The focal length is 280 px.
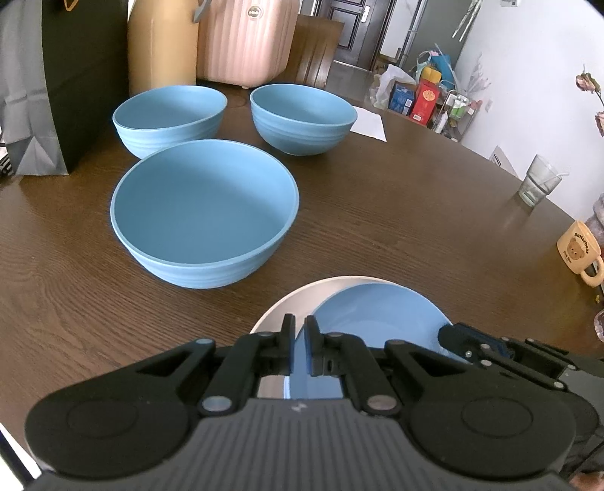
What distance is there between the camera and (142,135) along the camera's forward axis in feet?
0.812

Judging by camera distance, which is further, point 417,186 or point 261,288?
point 417,186

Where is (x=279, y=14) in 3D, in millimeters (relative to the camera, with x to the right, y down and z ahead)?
(-39, -443, 386)

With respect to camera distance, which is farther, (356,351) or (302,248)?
(302,248)

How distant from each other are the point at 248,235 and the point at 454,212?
31.3 cm

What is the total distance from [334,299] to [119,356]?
0.172m

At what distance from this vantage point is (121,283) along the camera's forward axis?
216 millimetres

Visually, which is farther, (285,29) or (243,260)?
(285,29)

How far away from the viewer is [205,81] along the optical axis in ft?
1.748

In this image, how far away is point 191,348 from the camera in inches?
3.28

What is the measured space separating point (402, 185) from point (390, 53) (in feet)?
15.038

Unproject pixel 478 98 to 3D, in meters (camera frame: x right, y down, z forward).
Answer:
(1.313, -1.130, 1.541)

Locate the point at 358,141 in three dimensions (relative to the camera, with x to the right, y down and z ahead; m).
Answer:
(0.098, -0.189, 0.451)

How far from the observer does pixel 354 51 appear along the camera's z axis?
368.5cm

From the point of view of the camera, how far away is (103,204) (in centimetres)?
26.5

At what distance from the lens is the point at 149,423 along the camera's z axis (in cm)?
4.5

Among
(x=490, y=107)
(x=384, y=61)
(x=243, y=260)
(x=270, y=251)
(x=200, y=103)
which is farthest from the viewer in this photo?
(x=384, y=61)

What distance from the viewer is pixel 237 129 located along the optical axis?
408 millimetres

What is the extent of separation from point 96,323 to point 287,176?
0.208m

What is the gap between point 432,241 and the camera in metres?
0.329

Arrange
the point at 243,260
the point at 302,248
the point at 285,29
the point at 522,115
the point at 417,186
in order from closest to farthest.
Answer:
the point at 243,260, the point at 302,248, the point at 417,186, the point at 285,29, the point at 522,115

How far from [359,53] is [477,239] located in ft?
15.382

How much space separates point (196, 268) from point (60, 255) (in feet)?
0.645
